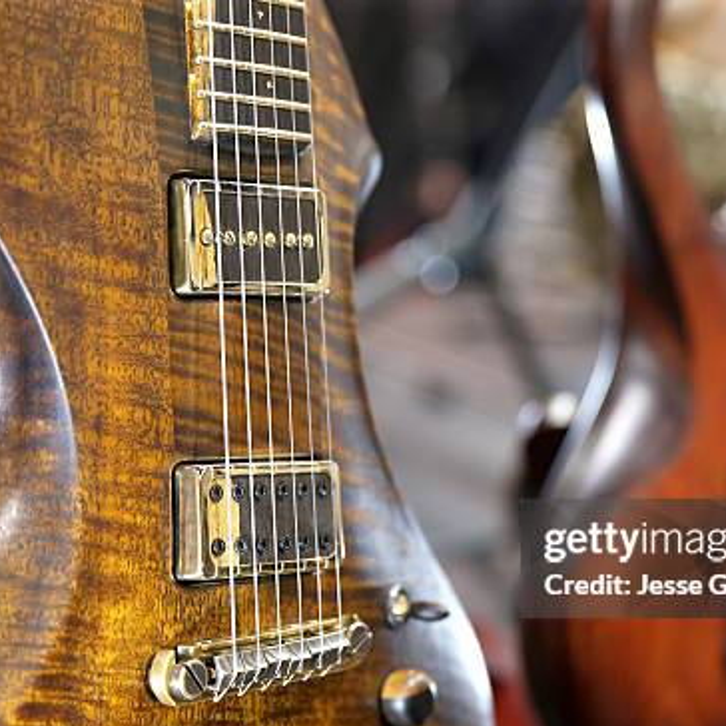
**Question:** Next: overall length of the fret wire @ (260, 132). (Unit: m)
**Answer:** 0.047 m

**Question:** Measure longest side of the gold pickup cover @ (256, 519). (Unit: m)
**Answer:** 0.068 m

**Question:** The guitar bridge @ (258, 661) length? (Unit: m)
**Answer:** 0.092 m

